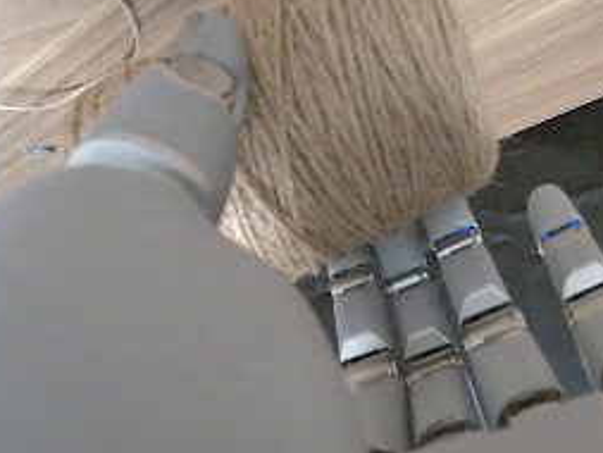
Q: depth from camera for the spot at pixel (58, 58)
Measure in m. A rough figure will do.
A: Around 0.31 meters.
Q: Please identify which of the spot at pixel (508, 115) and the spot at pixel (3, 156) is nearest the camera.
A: The spot at pixel (3, 156).
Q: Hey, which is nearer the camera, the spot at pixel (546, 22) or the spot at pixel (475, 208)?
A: The spot at pixel (546, 22).
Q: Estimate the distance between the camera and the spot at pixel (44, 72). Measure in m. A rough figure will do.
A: Around 0.32 meters.
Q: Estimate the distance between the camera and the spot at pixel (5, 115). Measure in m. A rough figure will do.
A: Around 0.35 meters.
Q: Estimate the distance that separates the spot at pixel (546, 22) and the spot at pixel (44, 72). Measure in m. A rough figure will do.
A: Around 0.30 meters.
